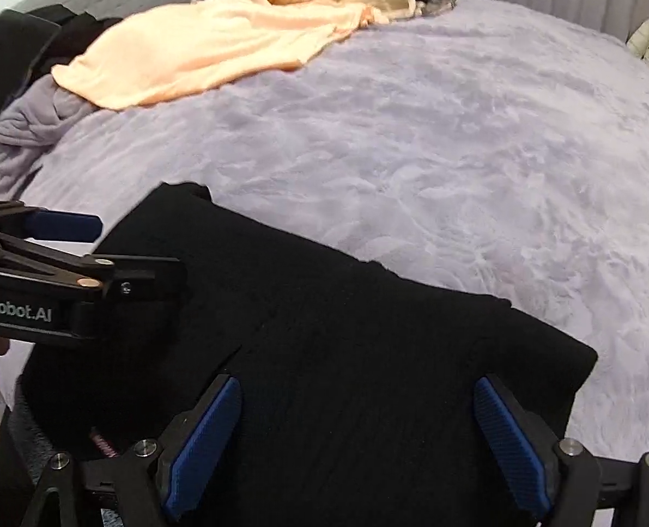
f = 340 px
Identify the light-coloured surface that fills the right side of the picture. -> It is a bed with a soft, plush, pale grey-lavender cover.
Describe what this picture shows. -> Black grippers with blue pads are around a piece of black fabric on a bed with a pale grey-lavender plush cover, with more clothes or cloths lying farther back.
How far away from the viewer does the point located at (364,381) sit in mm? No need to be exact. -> about 116 mm
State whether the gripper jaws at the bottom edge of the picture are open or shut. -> Open, spread apart
